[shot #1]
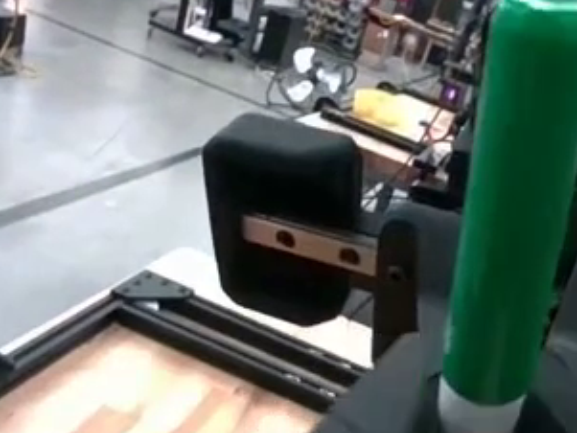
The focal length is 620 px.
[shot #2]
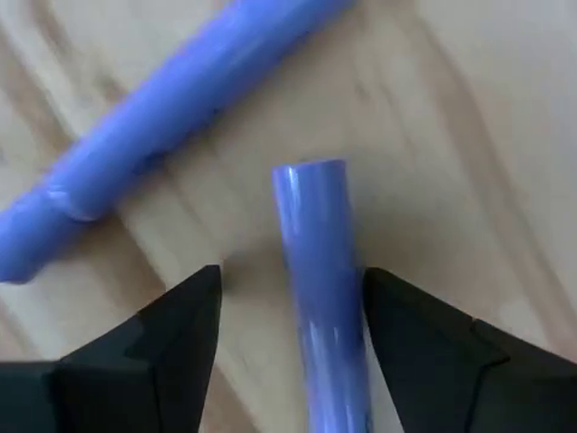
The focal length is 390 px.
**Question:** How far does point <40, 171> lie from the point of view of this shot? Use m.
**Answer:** 0.10 metres.

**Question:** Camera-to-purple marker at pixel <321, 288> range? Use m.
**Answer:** 0.10 metres.

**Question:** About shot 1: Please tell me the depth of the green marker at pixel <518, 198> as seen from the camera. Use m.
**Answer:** 0.06 metres.

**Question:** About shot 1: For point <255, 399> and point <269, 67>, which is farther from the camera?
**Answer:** Point <269, 67>.

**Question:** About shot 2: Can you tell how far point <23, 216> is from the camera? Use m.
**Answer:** 0.09 metres.

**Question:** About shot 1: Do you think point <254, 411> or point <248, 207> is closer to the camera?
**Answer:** Point <248, 207>.

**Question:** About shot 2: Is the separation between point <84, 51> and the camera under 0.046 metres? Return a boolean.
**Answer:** False

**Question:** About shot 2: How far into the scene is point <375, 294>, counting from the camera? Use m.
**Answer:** 0.10 metres.

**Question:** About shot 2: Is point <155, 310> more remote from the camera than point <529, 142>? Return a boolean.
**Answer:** False

